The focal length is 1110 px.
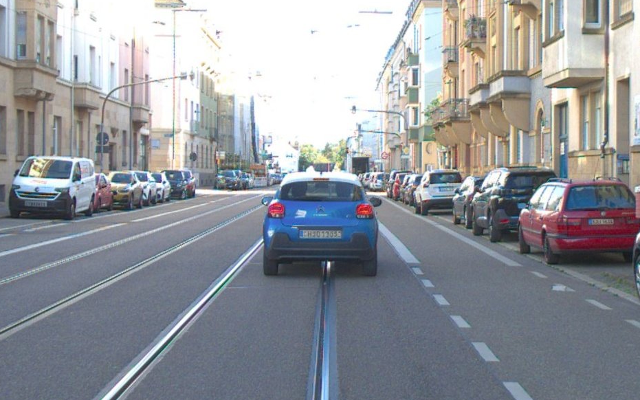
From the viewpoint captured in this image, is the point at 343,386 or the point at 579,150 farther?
the point at 579,150

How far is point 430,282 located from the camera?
611 inches

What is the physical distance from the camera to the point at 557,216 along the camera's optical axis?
742 inches

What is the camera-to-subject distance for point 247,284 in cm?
1502

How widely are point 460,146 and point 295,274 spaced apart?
47.8m

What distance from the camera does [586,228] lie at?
1864 cm

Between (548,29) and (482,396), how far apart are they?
27.7 metres

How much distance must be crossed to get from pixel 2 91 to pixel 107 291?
96.7ft

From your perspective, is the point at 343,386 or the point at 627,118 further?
the point at 627,118

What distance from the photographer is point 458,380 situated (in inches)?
325

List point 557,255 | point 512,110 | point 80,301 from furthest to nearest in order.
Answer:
point 512,110 → point 557,255 → point 80,301

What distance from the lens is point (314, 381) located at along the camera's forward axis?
8258mm

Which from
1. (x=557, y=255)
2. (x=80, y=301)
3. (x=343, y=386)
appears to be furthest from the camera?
(x=557, y=255)

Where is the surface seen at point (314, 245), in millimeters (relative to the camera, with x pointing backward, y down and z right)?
(-15487, 598, -70)

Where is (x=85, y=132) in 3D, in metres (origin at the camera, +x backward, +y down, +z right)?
(-56.01, -3.24, -11.70)

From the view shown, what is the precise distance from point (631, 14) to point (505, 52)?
20712 mm

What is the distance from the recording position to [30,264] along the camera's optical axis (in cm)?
1880

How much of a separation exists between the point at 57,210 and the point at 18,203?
123 centimetres

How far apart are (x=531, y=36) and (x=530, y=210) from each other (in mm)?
22245

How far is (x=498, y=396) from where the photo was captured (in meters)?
7.68

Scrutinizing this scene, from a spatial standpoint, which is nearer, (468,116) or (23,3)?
(23,3)

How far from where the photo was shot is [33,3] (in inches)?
1716

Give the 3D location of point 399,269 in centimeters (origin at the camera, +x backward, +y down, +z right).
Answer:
(-1754, 105, 125)
